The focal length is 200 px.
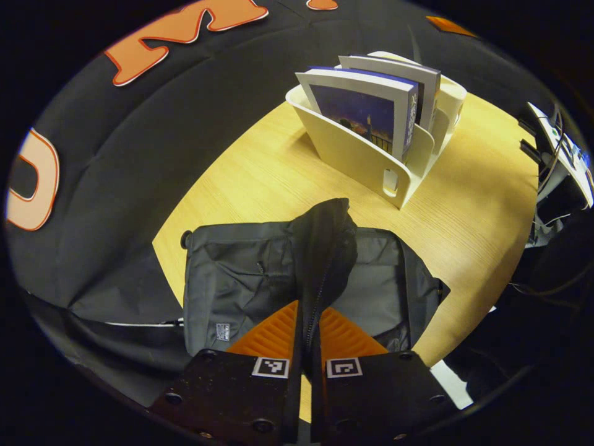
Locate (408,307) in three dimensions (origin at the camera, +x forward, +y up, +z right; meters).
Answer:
(0.237, -0.142, 0.167)

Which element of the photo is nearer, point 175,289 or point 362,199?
point 362,199

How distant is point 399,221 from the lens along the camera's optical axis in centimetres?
32.7

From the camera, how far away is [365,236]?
30.3cm

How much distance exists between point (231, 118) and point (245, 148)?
114 mm

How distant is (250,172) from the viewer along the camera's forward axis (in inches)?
19.17

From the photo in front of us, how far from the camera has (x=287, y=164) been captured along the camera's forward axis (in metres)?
0.46

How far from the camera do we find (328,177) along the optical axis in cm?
40.6

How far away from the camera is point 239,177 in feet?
1.62

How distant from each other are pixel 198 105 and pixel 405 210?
52.7 cm

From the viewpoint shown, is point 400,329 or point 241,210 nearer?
point 400,329

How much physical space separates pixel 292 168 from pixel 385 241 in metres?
0.28

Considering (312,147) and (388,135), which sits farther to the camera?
(312,147)

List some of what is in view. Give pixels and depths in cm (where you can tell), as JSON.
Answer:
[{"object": "black schoolbag", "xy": [241, 279], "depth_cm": 31.6}, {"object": "wooden table", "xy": [482, 204]}, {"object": "cream bookshelf", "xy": [358, 155], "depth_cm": 28.0}]

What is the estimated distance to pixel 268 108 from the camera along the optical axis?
52.9 cm

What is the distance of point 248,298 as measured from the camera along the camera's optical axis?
304mm

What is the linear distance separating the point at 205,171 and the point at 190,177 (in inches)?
2.11

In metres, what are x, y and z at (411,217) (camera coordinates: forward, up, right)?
(0.322, 0.012, 0.210)
